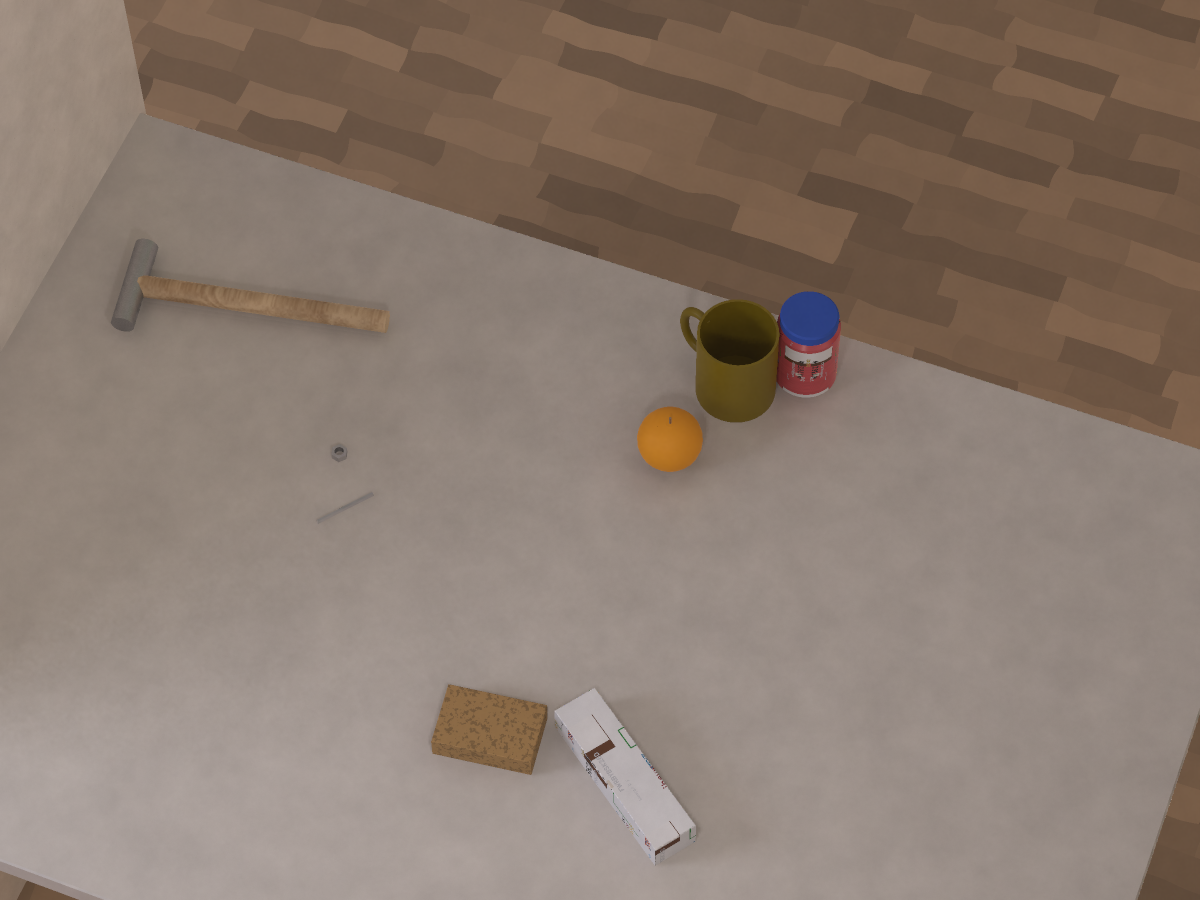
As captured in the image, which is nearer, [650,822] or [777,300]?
[650,822]

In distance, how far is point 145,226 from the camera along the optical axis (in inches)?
151.66

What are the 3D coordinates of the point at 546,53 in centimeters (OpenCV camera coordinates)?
(-8.2, -60.5, 513.7)

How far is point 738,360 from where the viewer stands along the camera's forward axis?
374.4cm

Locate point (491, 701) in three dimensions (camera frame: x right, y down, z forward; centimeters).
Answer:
(-11.2, 26.1, 349.2)

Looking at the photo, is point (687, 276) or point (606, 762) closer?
point (606, 762)

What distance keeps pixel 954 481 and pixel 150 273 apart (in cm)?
93.3

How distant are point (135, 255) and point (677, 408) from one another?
25.61 inches

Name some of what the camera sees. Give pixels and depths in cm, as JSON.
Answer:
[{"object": "box", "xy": [625, 776], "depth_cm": 343.6}, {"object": "jar", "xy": [808, 344], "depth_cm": 363.1}]

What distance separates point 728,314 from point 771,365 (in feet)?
0.262

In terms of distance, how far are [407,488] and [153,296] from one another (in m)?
0.381

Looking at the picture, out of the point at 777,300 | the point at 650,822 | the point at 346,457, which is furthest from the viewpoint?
the point at 777,300

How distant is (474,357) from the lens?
12.315 feet

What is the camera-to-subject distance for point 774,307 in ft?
16.031

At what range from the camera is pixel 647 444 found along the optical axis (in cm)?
363.1

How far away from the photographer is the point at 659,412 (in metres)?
3.641

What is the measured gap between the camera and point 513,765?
11.384 feet

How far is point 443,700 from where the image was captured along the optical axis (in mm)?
3494
